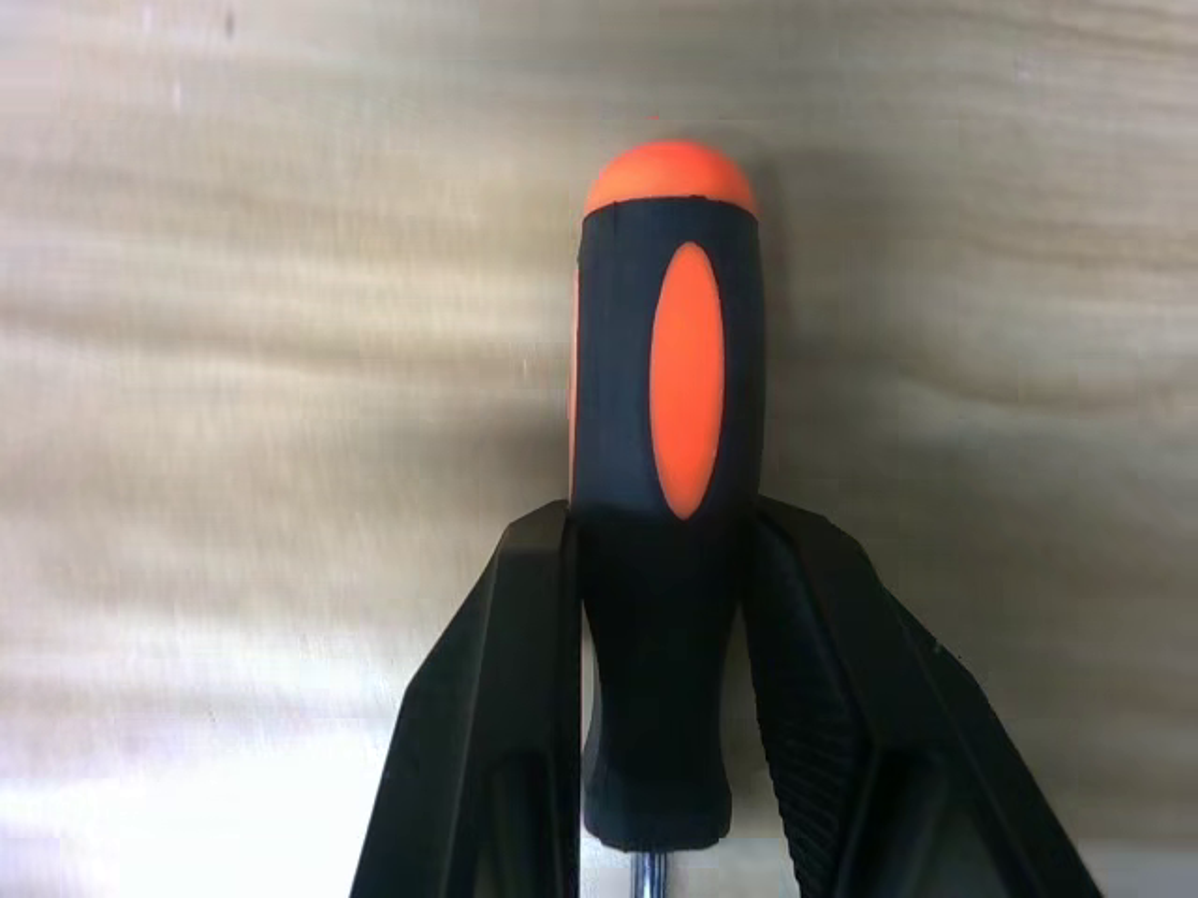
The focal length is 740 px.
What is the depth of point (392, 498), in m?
0.108
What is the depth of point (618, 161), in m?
0.092
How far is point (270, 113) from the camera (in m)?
0.111
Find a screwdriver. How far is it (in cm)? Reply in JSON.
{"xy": [663, 470], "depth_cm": 8.3}
